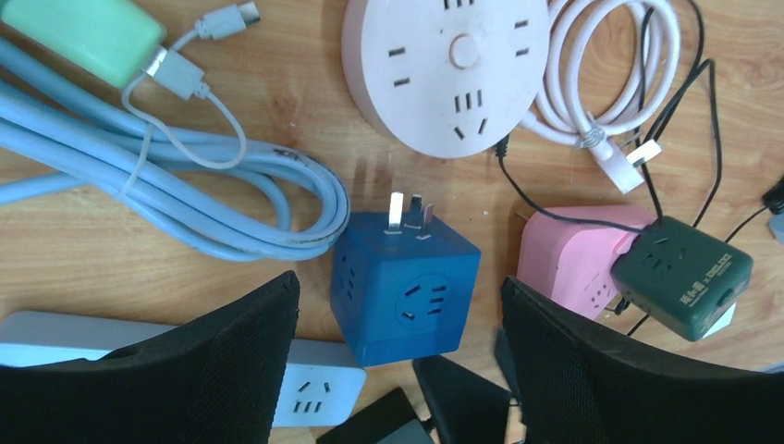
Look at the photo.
**Is the white power strip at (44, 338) hovering to the left of the claw?
(A) Yes (B) No**
A

**From the green charger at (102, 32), is the gripper toward the right or left edge of the image?
(A) left (B) right**
B

**vertically in the picture, does the white power strip go down or up to reach the green charger?
(A) down (B) up**
B

